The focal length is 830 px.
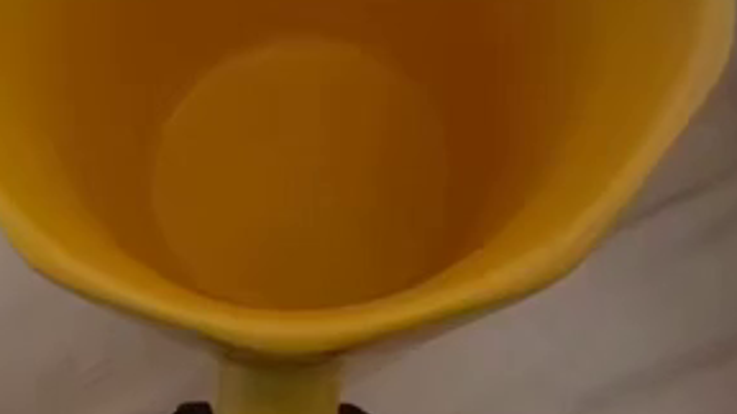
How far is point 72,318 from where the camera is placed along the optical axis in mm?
210

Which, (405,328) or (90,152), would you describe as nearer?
(405,328)

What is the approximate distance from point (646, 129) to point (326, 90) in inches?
2.53

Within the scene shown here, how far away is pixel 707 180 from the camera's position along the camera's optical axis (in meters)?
0.248

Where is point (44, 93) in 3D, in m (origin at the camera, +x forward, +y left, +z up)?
(0.108, 0.043, 0.016)

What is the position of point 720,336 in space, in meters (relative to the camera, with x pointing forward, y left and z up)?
(0.234, -0.090, -0.035)

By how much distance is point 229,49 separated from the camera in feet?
0.463

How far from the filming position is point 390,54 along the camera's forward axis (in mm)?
143

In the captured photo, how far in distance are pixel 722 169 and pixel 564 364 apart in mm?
71

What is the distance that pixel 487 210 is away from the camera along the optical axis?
0.128 metres

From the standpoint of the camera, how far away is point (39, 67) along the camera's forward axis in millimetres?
107

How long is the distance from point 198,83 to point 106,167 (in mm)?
26

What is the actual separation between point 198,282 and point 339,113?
0.120ft

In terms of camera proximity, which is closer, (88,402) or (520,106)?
(520,106)

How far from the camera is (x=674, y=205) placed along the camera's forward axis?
0.801 ft

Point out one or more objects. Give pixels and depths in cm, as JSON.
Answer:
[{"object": "orange mug", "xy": [313, 83], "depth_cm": 14.2}]

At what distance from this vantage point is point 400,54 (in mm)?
142

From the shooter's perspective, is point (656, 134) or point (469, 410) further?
point (469, 410)
